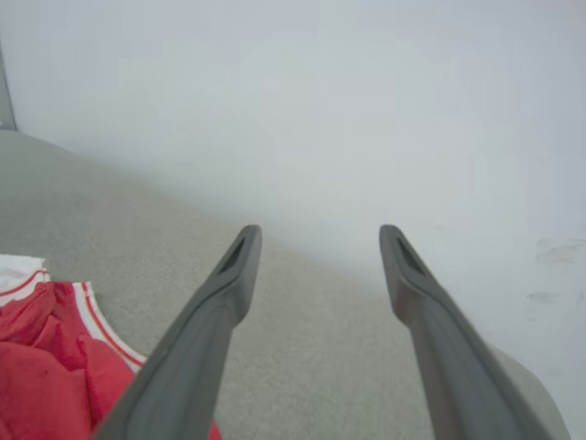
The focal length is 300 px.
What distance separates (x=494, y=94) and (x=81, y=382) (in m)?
0.566

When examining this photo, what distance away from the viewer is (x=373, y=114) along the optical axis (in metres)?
0.488

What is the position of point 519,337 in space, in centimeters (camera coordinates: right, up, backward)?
(43.0, -22.5, -52.4)

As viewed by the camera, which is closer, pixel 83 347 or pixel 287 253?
pixel 83 347

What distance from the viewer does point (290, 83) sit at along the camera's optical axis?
0.527 meters

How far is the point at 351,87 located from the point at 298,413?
18.20 inches

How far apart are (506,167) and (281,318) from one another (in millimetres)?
407

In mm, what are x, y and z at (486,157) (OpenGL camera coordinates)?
(304, 99, -440)

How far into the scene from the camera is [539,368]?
527 mm

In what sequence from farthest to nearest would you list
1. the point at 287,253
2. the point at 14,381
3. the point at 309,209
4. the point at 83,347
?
the point at 309,209
the point at 287,253
the point at 83,347
the point at 14,381

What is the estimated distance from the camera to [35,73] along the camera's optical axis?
0.790 metres

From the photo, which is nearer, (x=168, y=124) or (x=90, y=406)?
(x=90, y=406)

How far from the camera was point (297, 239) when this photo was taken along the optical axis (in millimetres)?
645

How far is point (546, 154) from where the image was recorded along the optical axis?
1.328 feet

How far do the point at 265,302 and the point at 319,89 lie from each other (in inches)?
14.44

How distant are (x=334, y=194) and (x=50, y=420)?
0.481 meters

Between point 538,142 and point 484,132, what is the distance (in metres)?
0.076

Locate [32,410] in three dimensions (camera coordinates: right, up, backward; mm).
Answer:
(-163, -119, -187)

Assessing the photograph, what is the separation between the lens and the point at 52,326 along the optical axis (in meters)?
0.237

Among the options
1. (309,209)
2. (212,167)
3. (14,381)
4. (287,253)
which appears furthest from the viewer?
(212,167)

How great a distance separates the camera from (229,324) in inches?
3.18

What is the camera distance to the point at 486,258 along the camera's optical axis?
49.7 centimetres

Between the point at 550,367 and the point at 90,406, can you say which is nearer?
the point at 90,406
